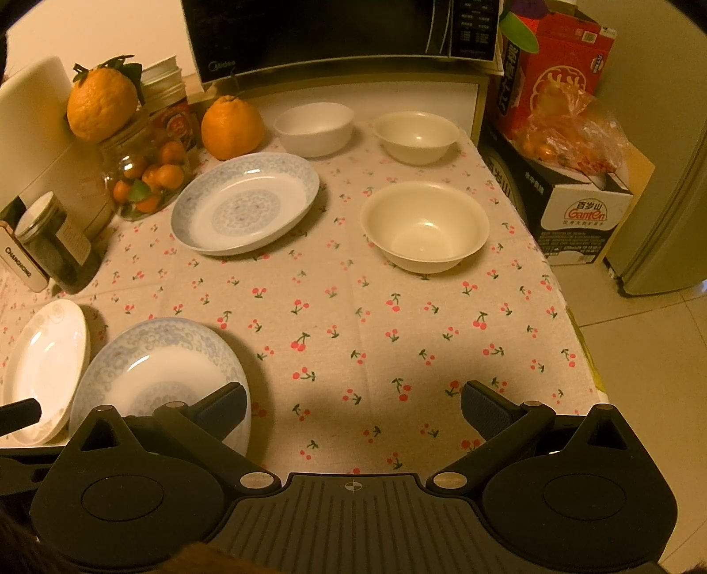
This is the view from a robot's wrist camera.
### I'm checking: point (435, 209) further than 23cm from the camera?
yes

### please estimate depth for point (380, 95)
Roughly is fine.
45cm

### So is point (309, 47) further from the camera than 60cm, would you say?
no

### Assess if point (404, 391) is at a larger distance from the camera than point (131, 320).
no

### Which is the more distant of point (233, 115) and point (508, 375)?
point (233, 115)

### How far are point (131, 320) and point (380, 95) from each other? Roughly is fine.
47cm

